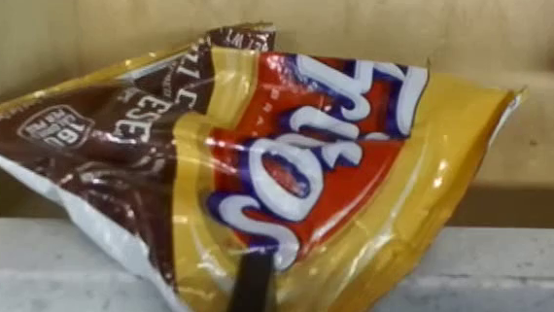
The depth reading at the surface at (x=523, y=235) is 18.7 cm.
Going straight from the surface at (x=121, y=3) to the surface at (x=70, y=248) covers 15.0 cm.
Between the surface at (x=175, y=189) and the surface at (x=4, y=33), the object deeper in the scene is the surface at (x=4, y=33).
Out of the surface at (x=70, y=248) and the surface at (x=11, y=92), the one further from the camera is the surface at (x=11, y=92).
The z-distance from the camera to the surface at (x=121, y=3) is 30.4 cm.
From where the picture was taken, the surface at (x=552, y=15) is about 29.2 cm away.
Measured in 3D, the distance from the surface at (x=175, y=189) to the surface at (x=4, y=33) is 10.3 cm.
